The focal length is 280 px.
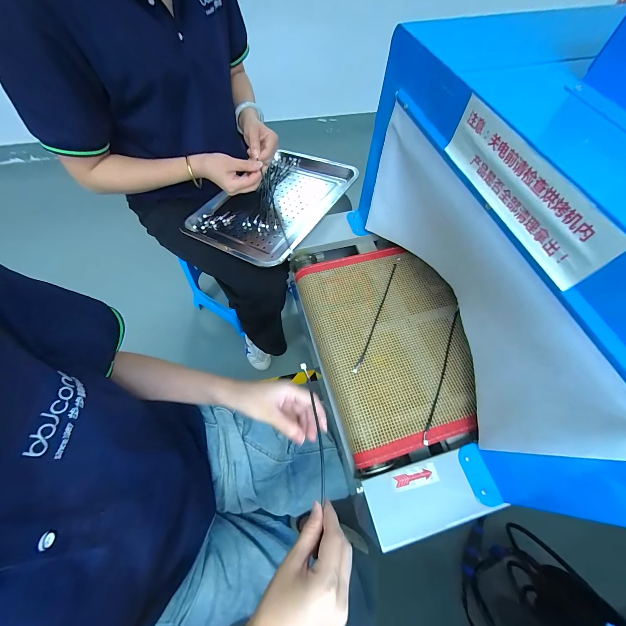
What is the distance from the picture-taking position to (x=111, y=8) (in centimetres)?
43.4

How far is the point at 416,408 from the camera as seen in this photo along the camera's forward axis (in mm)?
466

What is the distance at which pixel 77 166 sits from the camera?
0.54 m

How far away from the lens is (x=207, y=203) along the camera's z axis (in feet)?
2.23

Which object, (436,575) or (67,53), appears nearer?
(67,53)

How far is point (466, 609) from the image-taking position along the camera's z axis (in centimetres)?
76.0

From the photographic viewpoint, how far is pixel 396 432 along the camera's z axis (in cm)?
44.6

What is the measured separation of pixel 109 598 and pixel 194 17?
874 millimetres

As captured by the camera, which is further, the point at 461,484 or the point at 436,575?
the point at 436,575

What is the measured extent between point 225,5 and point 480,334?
85.9cm

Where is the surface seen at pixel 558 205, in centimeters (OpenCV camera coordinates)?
(21.0, -9.2, 23.6)

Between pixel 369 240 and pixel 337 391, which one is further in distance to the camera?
pixel 369 240

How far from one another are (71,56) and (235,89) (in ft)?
1.35

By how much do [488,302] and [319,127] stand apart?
1882mm

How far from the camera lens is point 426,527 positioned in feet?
1.25

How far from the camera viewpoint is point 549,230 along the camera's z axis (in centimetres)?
24.9

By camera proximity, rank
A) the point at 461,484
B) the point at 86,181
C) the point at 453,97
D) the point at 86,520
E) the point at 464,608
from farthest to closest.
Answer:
the point at 464,608, the point at 86,181, the point at 461,484, the point at 453,97, the point at 86,520

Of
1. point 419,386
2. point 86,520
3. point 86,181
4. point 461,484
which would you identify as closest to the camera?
point 86,520

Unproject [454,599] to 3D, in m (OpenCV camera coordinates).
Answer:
(0.399, 0.806, 0.778)

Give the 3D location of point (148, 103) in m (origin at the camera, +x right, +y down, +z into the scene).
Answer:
(-0.311, -0.395, 0.522)

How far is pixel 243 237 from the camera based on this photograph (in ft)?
2.10

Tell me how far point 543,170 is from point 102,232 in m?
2.61

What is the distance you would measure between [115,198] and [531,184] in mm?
2367
